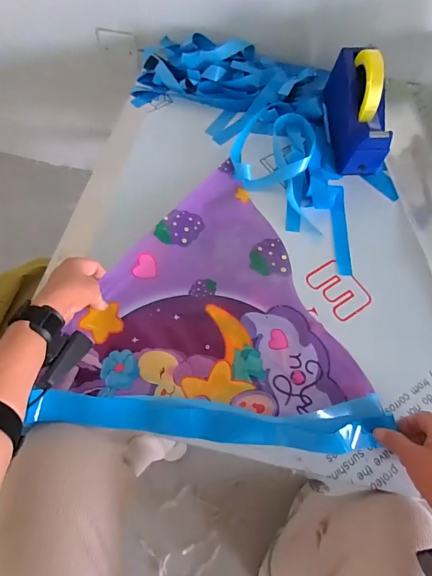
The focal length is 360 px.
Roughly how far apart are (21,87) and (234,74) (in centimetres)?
119.4

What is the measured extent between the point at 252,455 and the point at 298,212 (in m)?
0.391

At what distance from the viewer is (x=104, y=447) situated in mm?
450

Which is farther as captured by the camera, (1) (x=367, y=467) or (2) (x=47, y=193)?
(2) (x=47, y=193)

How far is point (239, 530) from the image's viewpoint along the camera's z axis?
0.820m

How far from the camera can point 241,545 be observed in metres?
0.813

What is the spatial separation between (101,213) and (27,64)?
1264mm

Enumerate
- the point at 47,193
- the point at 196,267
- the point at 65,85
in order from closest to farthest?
the point at 196,267 → the point at 47,193 → the point at 65,85

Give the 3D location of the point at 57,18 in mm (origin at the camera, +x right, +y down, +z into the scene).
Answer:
(-609, -1034, 1371)

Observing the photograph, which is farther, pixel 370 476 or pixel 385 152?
pixel 385 152

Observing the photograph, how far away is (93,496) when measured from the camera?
41.0 cm

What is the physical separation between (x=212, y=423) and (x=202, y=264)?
0.786ft

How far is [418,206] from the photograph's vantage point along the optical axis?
729 mm

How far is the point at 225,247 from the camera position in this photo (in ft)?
1.926

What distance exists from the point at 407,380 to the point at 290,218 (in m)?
0.309

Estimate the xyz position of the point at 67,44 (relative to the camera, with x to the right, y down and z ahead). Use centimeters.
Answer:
(-59.1, -96.9, 142.0)

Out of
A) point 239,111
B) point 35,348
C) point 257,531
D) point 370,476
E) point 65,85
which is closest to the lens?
point 35,348

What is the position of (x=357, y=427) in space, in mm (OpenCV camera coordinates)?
(181, 178, 456)

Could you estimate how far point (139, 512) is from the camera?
79.5 centimetres

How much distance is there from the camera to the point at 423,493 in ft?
1.214

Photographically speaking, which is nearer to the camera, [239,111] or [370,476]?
[370,476]

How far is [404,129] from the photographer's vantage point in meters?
0.737

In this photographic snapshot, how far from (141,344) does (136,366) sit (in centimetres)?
3.1
